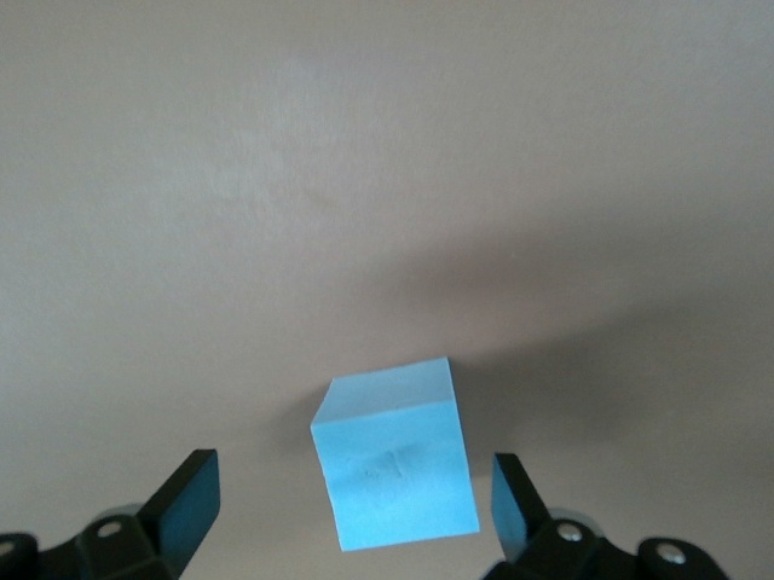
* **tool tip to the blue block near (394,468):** 2 centimeters
